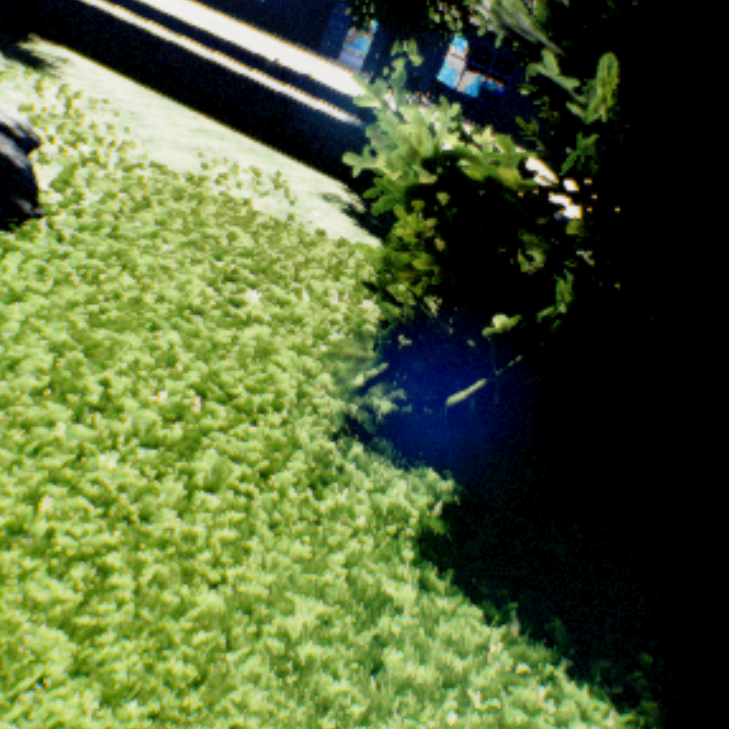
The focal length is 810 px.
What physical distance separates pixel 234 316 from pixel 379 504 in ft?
6.67

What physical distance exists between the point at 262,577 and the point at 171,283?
114 inches

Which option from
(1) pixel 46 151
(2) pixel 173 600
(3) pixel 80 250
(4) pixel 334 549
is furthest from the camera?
(1) pixel 46 151

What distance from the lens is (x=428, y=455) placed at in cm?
522

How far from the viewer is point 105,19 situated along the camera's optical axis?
12.7m

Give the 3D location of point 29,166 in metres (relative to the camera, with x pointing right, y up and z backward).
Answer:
(-2.56, 1.54, -6.15)

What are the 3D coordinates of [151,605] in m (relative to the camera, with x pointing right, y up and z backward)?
(-0.81, -0.88, -3.34)

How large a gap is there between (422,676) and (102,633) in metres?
1.27

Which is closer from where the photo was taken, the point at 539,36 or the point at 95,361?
the point at 95,361

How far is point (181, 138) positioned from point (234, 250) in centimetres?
374

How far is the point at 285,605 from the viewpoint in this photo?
3571mm

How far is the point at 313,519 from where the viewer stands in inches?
166

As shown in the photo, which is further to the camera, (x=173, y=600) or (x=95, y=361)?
(x=95, y=361)

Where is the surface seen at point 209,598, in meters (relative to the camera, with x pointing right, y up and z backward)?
(-0.61, -0.89, -3.47)

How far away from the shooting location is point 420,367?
5544mm

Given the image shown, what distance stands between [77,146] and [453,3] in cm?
594

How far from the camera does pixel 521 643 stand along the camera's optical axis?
3971 mm

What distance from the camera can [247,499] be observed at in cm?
414

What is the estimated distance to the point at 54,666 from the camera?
2.96m

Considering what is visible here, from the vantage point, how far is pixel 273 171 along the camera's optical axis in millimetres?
10552

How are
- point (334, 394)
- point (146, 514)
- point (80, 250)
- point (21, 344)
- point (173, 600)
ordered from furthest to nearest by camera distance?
point (80, 250), point (334, 394), point (21, 344), point (146, 514), point (173, 600)

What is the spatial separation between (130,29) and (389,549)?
36.8 feet

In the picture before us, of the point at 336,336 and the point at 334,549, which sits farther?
the point at 336,336
